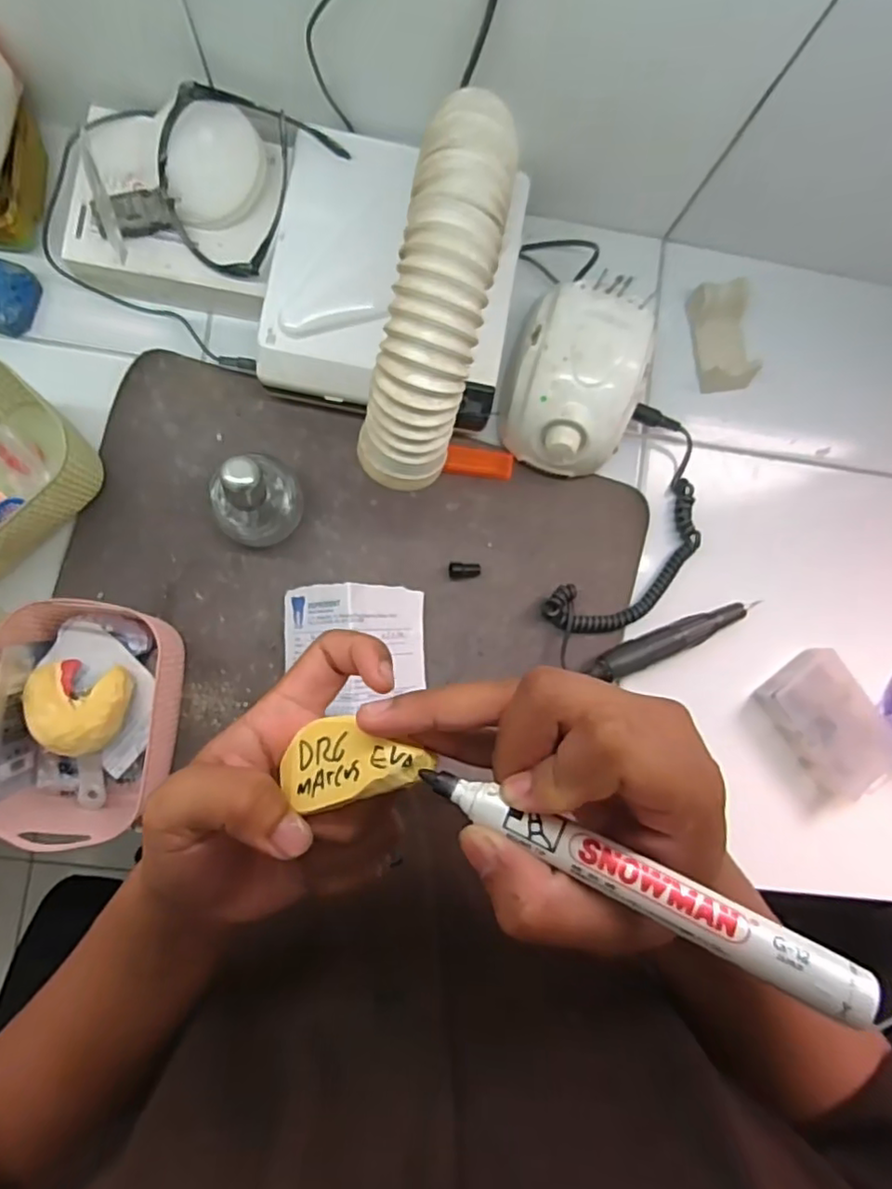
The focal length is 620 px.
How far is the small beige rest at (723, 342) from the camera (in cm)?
58.6
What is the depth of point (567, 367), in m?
0.493
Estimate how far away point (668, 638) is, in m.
0.546
